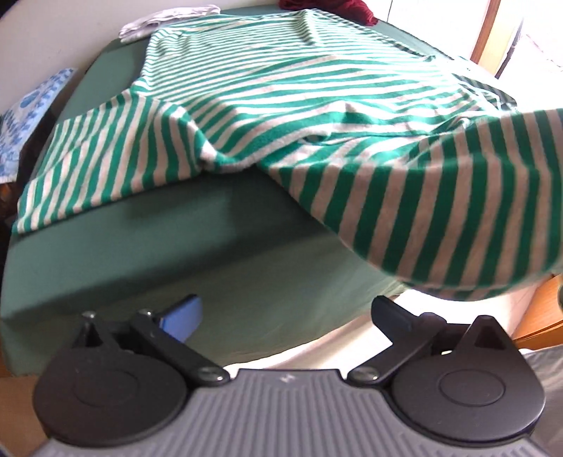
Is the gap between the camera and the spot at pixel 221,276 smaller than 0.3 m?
yes

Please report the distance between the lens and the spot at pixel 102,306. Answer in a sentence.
In camera coordinates, the spot at pixel 102,306 has a depth of 0.132 m.

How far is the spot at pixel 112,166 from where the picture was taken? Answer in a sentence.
The distance between the lens and the spot at pixel 112,166 is 0.175 m.

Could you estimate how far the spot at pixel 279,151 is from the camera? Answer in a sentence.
Looking through the camera, the spot at pixel 279,151 is about 0.170 m away.

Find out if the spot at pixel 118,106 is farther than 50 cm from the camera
no

